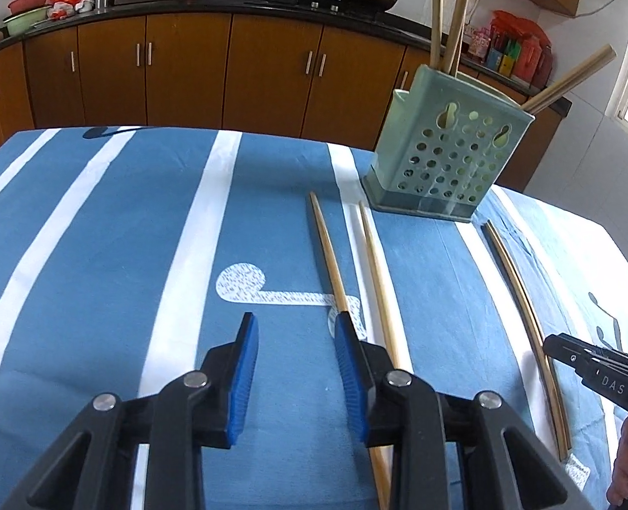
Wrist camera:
In this image, which is closer: the holder at (x=448, y=146) or point (x=173, y=102)? Use a full sentence.
In this photo, of the holder at (x=448, y=146) and point (x=173, y=102), the one closer to the camera is the holder at (x=448, y=146).
is point (x=330, y=120) nearer to camera compared to point (x=350, y=346)
True or false?
False.
Given point (x=237, y=145) and point (x=129, y=280), return the one closer to the camera. Use a full sentence.
Point (x=237, y=145) and point (x=129, y=280) differ in depth, and the closer of them is point (x=129, y=280).
Between point (x=145, y=216) and point (x=149, y=4), which is at greater depth? Use a full sentence.
Of point (x=145, y=216) and point (x=149, y=4), the one sitting further away is point (x=149, y=4).
